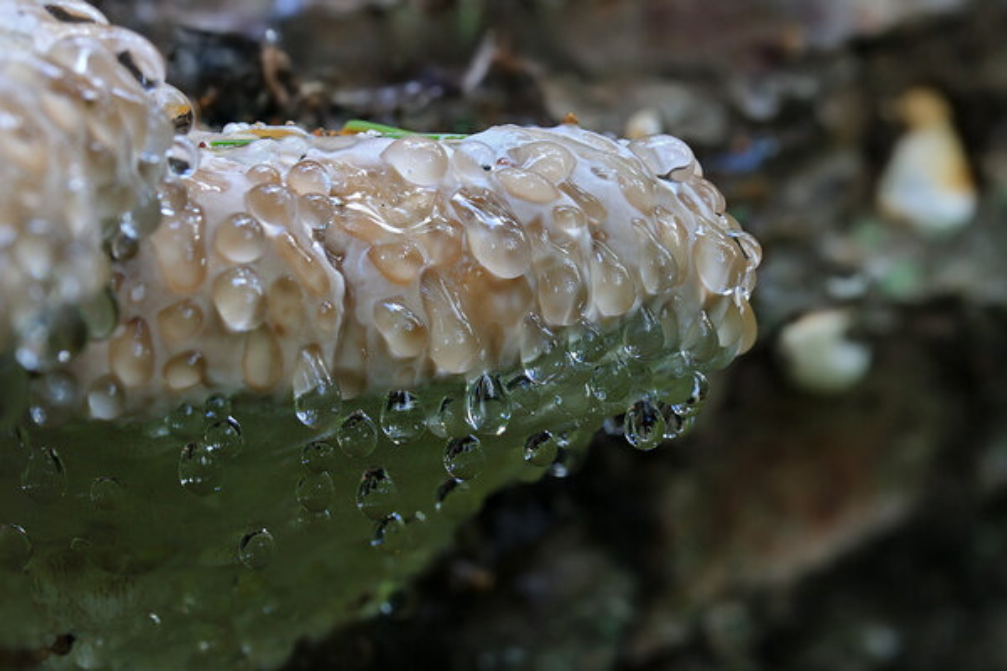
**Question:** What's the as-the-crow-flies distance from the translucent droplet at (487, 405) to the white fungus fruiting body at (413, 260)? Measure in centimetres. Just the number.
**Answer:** 1.4

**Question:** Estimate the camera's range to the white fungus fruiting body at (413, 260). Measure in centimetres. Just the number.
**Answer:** 11.4

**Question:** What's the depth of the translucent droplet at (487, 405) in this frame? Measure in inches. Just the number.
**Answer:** 4.7

